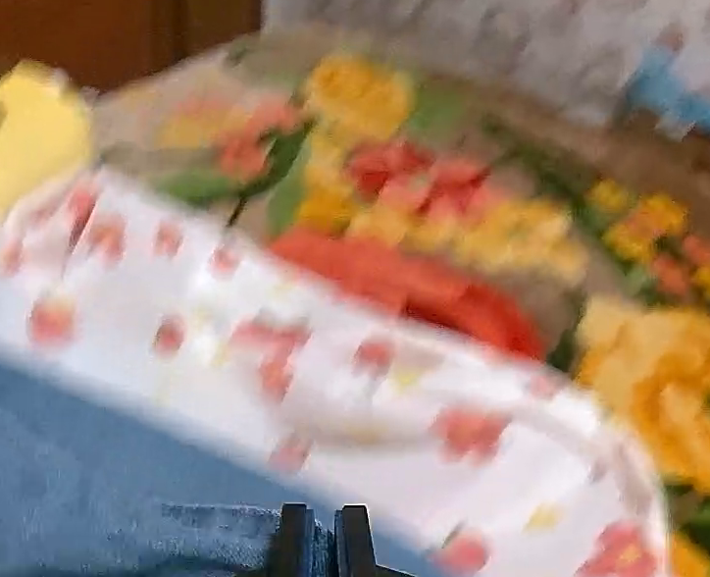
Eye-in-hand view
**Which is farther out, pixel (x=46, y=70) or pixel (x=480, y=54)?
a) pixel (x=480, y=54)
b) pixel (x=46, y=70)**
a)

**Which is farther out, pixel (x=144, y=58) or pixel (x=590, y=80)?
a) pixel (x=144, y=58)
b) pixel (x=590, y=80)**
b)

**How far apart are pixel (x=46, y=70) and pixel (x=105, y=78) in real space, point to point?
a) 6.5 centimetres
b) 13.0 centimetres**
b)

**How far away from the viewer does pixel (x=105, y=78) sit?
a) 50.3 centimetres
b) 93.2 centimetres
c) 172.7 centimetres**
b)

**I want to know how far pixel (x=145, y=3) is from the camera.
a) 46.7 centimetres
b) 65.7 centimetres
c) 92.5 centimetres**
c)

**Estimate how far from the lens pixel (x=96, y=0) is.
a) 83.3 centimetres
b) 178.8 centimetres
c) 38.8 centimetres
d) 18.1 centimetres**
a)

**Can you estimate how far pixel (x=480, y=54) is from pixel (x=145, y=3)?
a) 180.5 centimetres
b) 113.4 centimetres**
b)

